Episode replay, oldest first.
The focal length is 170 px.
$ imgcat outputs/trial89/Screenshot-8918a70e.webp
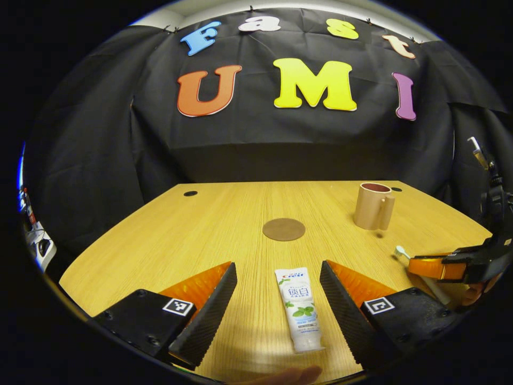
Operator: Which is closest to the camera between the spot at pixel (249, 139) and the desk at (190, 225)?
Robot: desk at (190, 225)
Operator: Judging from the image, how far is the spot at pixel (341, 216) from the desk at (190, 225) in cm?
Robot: 36.3
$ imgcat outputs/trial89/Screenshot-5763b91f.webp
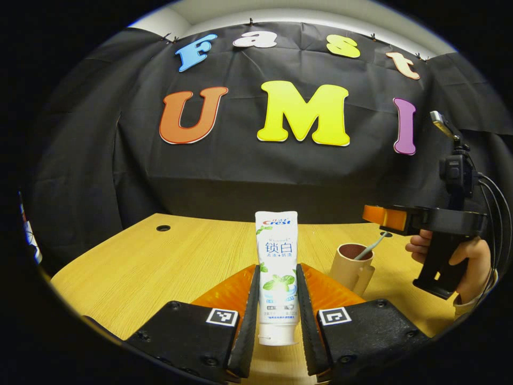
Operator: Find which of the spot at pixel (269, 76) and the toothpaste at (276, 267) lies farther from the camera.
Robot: spot at pixel (269, 76)
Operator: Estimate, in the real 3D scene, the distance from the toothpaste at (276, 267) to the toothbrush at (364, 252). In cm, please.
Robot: 20.8
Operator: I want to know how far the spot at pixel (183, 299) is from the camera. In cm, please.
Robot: 23.0
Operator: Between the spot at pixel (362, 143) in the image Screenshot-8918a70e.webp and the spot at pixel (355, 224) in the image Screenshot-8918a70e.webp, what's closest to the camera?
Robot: spot at pixel (355, 224) in the image Screenshot-8918a70e.webp
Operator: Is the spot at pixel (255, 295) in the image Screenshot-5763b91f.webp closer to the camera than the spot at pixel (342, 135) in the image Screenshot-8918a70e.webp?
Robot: Yep
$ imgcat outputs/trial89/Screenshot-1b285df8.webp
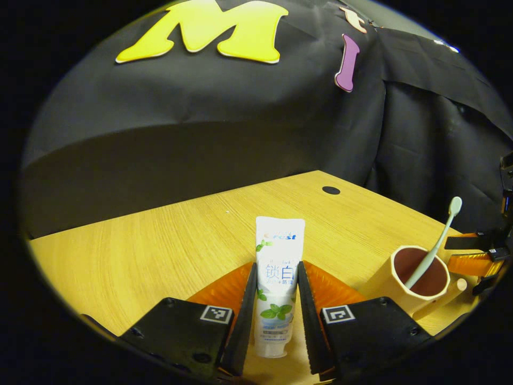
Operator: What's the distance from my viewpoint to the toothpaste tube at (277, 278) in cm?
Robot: 12.5
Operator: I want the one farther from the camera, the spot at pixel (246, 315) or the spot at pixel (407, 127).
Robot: spot at pixel (407, 127)
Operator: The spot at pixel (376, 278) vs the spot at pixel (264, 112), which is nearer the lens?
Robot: spot at pixel (376, 278)
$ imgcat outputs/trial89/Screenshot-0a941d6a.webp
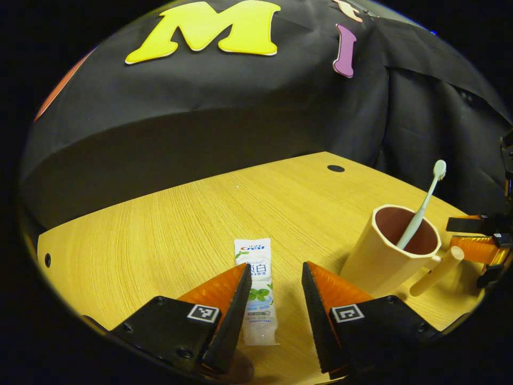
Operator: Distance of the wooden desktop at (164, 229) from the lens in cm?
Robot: 24.5
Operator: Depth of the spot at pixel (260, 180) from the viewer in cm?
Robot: 39.5
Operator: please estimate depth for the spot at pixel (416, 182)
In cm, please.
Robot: 56.5
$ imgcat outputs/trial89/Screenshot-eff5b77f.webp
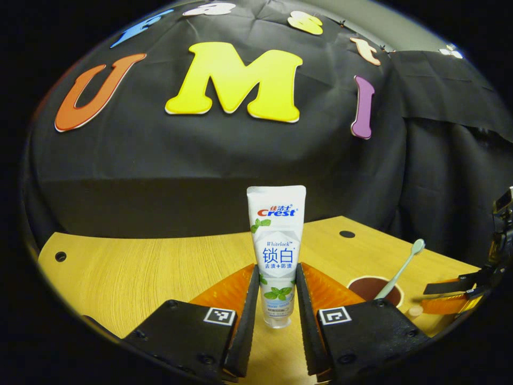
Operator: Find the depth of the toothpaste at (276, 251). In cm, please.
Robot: 11.3
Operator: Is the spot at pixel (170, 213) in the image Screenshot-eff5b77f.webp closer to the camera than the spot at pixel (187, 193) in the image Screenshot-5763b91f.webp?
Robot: Yep
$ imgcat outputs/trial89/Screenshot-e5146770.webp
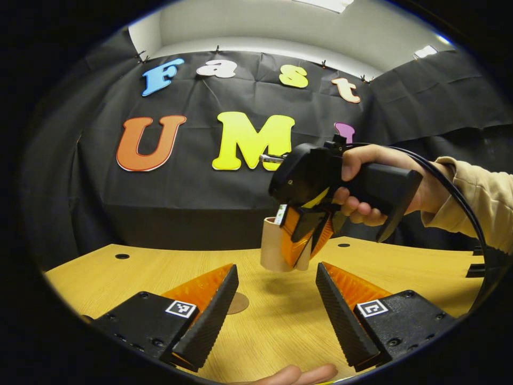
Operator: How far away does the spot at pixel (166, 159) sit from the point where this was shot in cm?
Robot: 56.8
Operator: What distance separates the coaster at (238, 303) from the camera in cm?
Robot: 23.9
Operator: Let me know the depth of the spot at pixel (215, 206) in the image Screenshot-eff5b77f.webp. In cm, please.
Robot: 41.3
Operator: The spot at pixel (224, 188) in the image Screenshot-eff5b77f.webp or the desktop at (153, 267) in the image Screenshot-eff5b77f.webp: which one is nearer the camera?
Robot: desktop at (153, 267) in the image Screenshot-eff5b77f.webp
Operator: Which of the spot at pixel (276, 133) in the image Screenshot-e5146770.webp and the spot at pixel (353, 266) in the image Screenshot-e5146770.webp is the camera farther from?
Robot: spot at pixel (276, 133) in the image Screenshot-e5146770.webp
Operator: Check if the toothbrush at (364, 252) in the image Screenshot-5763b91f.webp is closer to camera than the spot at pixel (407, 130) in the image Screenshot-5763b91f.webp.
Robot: Yep
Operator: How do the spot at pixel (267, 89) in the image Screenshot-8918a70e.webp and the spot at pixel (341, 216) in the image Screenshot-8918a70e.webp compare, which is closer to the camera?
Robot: spot at pixel (341, 216) in the image Screenshot-8918a70e.webp
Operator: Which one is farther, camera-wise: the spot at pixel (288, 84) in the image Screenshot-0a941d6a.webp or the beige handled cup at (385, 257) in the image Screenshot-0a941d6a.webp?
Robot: spot at pixel (288, 84) in the image Screenshot-0a941d6a.webp
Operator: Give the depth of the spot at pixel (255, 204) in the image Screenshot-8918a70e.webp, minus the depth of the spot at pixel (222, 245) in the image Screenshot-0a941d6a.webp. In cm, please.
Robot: 25.8
